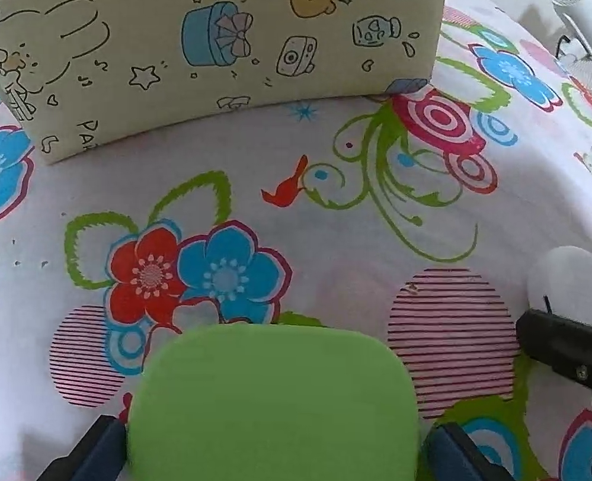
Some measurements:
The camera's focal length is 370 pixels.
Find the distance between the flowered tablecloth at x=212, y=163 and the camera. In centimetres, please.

16.0 cm.

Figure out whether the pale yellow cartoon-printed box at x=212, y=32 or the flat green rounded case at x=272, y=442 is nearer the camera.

The flat green rounded case.

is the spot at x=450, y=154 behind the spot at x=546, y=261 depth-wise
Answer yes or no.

Yes.

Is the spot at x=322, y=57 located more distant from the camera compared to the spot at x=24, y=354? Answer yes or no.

Yes.

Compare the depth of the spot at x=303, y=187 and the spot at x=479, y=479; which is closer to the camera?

The spot at x=479, y=479.

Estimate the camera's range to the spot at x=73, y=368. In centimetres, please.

11.0 cm.

